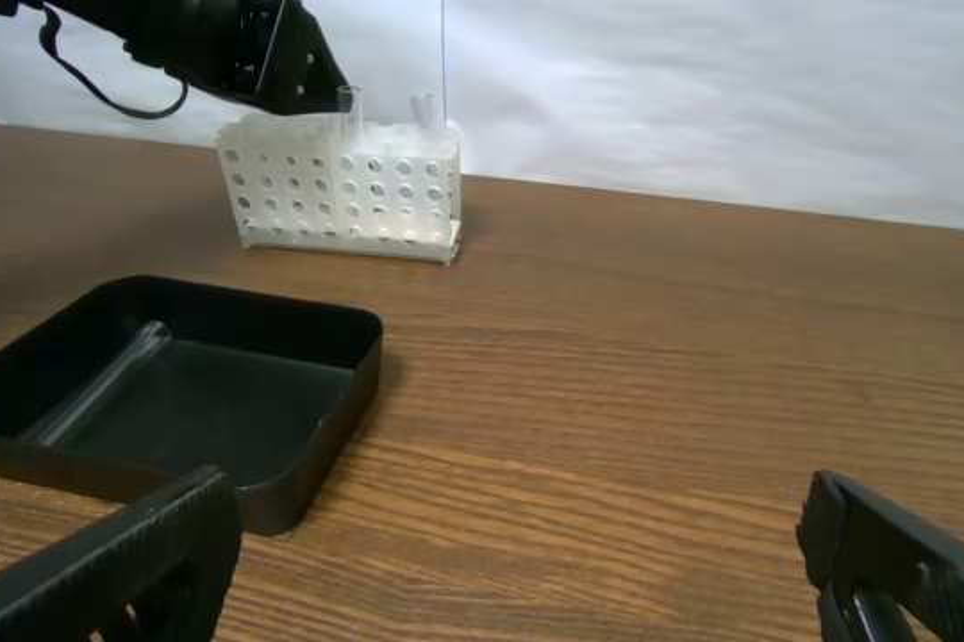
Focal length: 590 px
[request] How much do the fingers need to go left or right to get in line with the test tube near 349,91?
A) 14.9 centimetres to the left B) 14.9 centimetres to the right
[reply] A)
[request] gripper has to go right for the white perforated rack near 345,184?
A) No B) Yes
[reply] A)
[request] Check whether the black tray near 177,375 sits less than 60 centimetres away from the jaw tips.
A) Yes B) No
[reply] A)
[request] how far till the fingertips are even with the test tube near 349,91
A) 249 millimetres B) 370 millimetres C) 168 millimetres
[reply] B)
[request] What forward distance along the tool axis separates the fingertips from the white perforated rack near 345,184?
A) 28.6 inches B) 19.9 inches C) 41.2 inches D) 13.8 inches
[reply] D)
